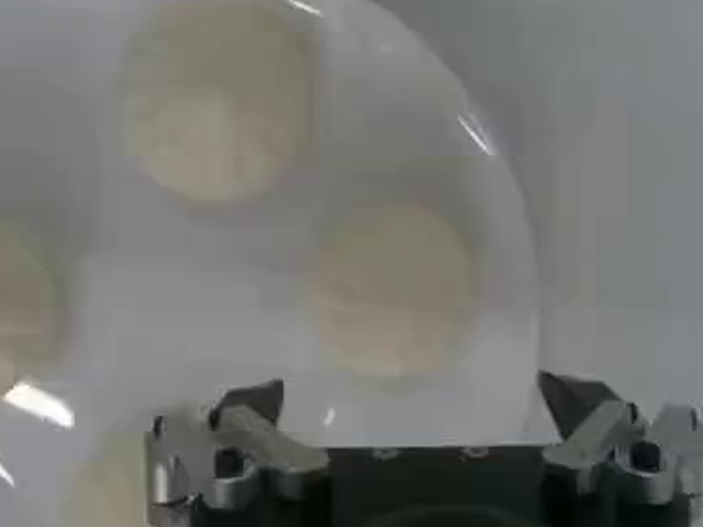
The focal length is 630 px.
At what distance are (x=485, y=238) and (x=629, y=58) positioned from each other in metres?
0.12

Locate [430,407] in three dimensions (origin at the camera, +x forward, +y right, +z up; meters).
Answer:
(0.293, 0.037, -0.067)

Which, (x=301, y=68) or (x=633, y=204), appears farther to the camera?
(x=633, y=204)

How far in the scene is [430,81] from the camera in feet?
0.90

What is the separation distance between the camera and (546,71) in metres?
0.30

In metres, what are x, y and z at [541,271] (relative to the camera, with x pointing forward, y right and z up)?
(0.303, 0.093, -0.004)

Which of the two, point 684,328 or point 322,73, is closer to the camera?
point 322,73

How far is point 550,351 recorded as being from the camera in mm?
307

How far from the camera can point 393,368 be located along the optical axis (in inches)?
11.41

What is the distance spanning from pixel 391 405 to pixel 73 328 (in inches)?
5.56

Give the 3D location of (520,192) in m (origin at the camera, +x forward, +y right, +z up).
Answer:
(0.292, 0.080, 0.034)

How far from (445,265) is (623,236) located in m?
0.10

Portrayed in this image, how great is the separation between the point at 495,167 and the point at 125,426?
198mm

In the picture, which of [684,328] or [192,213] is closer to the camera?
[192,213]

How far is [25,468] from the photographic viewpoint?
264mm

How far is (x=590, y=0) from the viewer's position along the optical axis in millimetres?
301

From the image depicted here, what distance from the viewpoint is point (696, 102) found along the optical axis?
12.37 inches

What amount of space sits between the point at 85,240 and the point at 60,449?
0.285 ft

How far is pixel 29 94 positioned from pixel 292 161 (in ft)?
0.35

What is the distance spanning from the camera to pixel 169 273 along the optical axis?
0.888 feet

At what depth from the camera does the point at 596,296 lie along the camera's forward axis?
0.31 meters
